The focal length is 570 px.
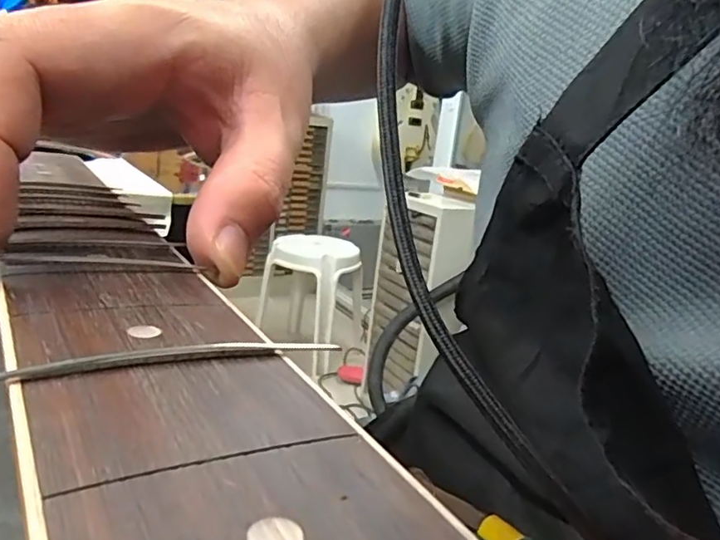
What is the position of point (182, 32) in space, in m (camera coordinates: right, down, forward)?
(-0.053, -0.070, 0.168)

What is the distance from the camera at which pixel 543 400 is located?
0.788 feet

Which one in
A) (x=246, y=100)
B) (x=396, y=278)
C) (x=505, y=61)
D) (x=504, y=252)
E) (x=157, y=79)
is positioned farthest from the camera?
(x=396, y=278)

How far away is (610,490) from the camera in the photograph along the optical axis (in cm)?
22.7

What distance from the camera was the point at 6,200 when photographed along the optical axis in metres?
0.126

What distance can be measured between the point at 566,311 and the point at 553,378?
31 millimetres

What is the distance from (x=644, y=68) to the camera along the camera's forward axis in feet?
0.562

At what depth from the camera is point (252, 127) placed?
0.183m

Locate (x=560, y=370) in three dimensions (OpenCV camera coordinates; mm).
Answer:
(82, 41, 237)

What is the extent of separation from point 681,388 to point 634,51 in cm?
11.0

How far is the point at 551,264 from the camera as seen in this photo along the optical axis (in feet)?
0.730

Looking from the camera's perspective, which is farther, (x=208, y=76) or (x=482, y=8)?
(x=482, y=8)

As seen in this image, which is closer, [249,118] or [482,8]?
[249,118]

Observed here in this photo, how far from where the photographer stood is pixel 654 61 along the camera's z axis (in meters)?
0.169

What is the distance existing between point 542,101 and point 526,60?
0.070 feet

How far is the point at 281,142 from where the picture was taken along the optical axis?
18.6cm

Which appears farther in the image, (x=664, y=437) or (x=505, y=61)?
(x=505, y=61)

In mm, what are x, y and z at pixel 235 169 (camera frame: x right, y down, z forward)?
(-38, -30, 171)

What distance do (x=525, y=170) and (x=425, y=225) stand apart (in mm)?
1378

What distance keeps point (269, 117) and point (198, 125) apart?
2.4 centimetres

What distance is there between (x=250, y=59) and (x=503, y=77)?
0.138 metres

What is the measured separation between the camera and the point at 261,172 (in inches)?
6.80

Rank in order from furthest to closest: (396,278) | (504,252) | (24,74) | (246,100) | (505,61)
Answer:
(396,278) → (505,61) → (504,252) → (246,100) → (24,74)
